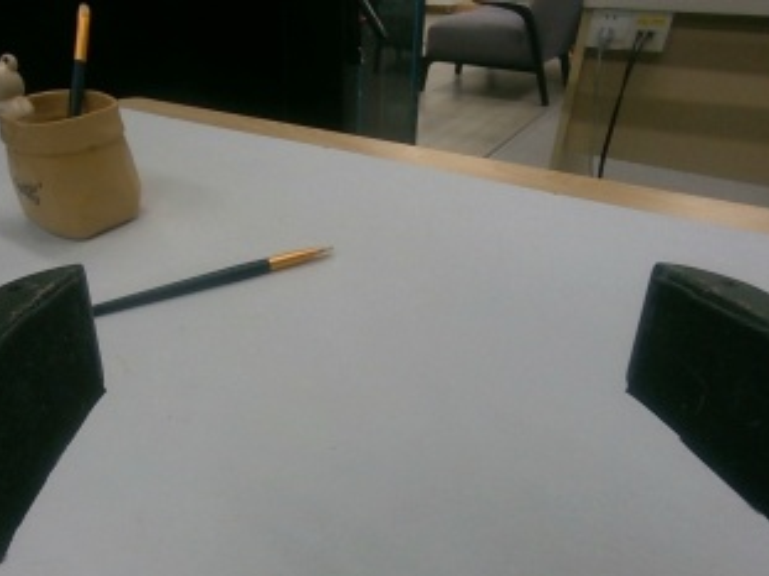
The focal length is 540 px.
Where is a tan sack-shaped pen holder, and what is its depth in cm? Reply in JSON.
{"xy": [72, 171], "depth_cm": 32.5}
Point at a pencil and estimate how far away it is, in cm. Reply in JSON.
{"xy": [285, 260], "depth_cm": 31.1}
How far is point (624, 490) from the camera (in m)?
0.183
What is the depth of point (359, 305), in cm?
28.2
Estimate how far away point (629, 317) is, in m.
0.264
